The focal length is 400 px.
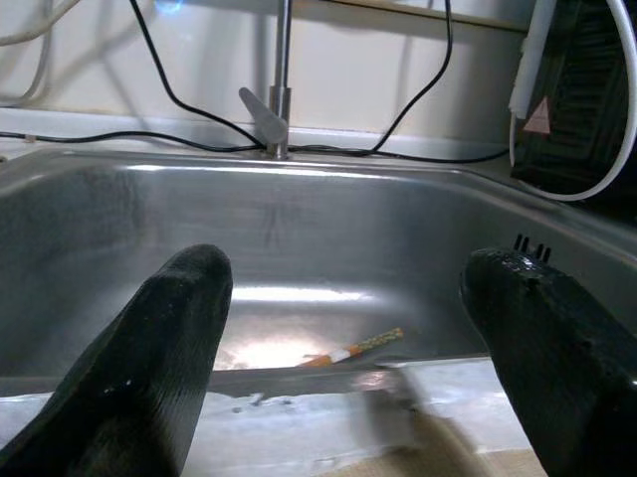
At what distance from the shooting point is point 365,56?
0.58 metres

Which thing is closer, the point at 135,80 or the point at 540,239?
the point at 540,239

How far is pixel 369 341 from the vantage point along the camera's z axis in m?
0.50

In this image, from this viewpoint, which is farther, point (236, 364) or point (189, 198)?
point (189, 198)

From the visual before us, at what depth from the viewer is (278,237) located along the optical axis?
1.714ft

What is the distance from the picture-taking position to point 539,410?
74mm

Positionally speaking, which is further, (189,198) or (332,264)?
(332,264)

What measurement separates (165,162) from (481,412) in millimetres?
438

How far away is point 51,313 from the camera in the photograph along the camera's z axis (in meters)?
0.37

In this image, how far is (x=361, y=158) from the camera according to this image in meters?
0.61

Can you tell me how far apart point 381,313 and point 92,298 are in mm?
347

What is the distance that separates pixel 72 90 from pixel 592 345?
0.61 metres

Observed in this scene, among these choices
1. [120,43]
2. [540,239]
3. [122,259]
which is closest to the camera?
[540,239]

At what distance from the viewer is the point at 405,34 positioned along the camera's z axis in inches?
22.77

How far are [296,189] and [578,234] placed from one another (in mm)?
306

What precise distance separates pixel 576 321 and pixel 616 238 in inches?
13.89

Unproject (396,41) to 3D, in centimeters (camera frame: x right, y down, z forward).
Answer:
(11.3, -27.3, 58.0)

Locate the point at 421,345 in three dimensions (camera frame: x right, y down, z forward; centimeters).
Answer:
(12.7, 14.0, 49.4)

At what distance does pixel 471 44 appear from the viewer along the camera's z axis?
0.60m

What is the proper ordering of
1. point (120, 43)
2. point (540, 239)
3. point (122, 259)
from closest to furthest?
point (540, 239), point (122, 259), point (120, 43)

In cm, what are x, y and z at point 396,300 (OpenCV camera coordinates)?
(10.7, 9.5, 55.0)

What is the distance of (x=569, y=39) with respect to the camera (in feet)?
1.49

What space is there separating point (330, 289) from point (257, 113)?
0.814 ft
